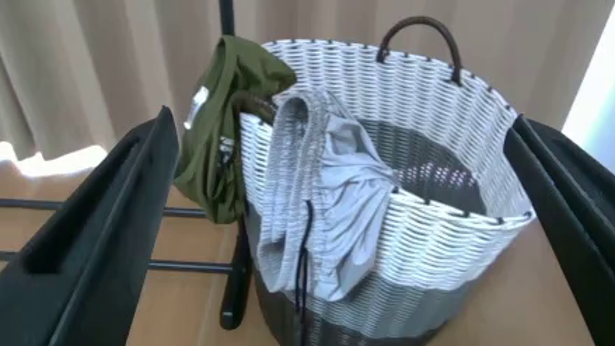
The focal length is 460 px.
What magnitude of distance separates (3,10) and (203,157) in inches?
25.57

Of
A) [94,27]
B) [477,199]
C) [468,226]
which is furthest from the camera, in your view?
[94,27]

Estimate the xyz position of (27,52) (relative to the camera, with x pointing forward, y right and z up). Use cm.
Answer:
(96.1, -59.7, 25.7)

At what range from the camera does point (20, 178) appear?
108.0 centimetres

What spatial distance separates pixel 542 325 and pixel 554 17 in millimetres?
623

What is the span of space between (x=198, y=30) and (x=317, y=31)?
253 mm

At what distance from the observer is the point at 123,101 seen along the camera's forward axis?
105.0 cm

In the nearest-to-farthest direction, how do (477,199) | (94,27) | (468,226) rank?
1. (468,226)
2. (477,199)
3. (94,27)

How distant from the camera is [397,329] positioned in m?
0.62

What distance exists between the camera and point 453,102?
66.3cm

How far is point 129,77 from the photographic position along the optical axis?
101.5 centimetres

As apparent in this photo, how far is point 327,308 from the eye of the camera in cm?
61.1

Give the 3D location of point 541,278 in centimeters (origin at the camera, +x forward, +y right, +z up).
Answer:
(90.5, 46.3, -20.8)

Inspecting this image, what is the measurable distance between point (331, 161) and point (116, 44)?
70.2 cm

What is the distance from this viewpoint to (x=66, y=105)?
106.6 centimetres

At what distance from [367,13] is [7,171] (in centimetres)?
92.1

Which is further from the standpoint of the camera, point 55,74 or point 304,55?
point 55,74

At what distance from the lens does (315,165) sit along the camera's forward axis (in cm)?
46.9

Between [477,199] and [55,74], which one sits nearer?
[477,199]

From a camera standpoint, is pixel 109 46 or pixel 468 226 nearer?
pixel 468 226

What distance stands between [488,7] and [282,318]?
2.549ft

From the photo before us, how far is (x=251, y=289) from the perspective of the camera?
2.834ft

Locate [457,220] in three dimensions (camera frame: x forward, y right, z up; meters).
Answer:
(0.454, 0.149, -0.047)
